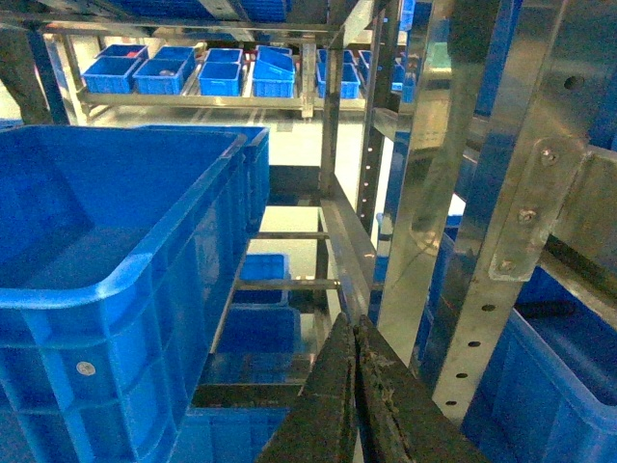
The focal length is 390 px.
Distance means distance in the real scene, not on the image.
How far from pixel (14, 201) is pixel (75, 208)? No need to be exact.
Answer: around 9 centimetres
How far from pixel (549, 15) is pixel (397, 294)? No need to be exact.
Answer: around 21 centimetres
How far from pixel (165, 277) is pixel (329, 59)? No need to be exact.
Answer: around 79 centimetres
